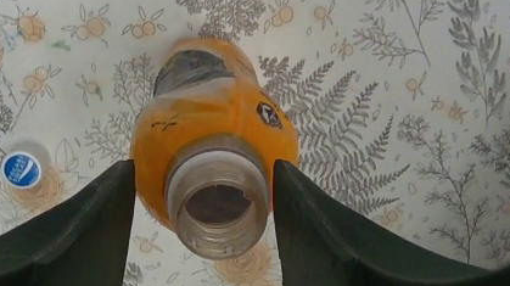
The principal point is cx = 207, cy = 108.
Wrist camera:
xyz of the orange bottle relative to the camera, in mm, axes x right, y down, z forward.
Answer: 3, 27, 141
